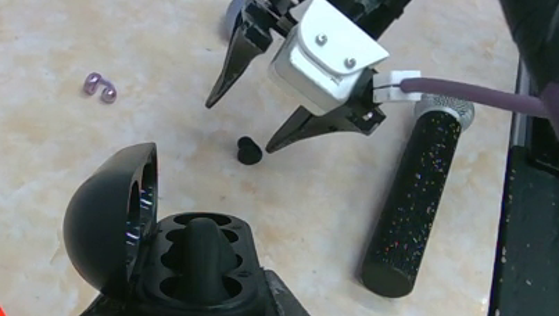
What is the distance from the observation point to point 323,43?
1.058ft

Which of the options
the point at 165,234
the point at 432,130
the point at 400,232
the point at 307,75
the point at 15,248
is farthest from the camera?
the point at 432,130

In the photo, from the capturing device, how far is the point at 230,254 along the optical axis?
116mm

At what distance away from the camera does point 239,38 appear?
39.9cm

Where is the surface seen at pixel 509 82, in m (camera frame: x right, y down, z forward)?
(0.245, -0.080, 0.694)

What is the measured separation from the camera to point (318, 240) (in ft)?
1.552

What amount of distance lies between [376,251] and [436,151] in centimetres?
12.4

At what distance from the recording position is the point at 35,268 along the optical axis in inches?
15.23

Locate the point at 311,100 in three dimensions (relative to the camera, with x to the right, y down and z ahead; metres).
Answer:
(0.016, -0.031, 0.337)

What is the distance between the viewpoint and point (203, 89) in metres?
0.552

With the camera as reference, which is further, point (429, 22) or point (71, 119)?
point (429, 22)

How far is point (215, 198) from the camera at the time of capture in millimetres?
472

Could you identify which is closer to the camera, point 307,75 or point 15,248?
point 307,75

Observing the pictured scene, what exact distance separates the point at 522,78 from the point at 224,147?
0.376 metres

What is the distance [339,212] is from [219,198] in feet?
0.326

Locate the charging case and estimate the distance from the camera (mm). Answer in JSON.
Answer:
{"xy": [199, 290], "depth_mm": 101}

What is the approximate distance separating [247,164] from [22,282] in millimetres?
207

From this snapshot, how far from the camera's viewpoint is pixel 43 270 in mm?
387
